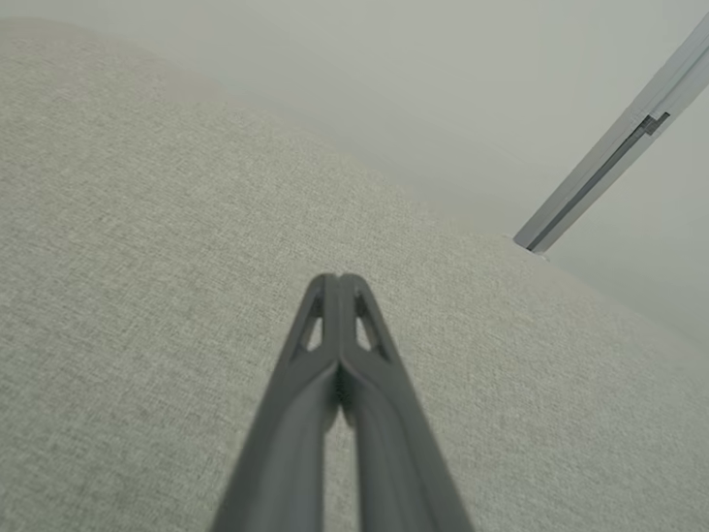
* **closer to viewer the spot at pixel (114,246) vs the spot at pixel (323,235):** The spot at pixel (114,246)
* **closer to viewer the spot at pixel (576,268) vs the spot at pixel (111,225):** The spot at pixel (111,225)
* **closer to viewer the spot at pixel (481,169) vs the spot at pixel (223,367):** The spot at pixel (223,367)
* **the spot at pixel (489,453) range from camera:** 22.9 centimetres
